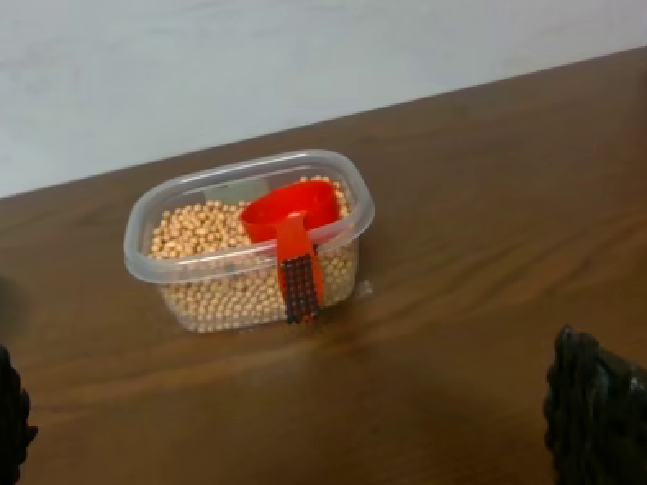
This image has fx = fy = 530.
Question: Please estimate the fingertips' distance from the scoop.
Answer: 0.226 m from the fingertips.

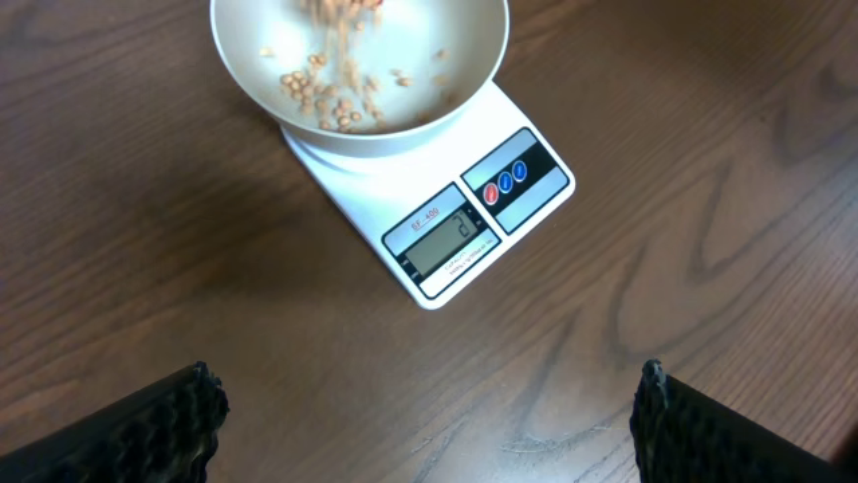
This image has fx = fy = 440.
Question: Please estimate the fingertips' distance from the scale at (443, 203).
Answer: 0.220 m from the fingertips.

